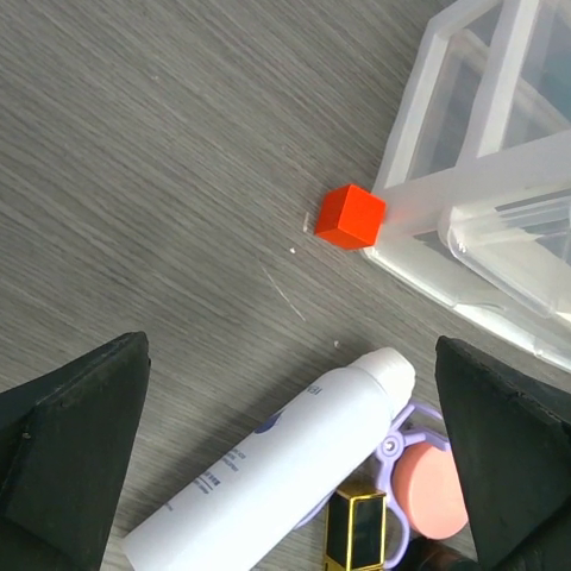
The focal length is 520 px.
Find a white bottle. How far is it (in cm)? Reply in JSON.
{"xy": [238, 508], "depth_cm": 20.5}
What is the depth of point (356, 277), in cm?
28.5
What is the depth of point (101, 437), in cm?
11.4
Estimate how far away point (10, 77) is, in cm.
20.6
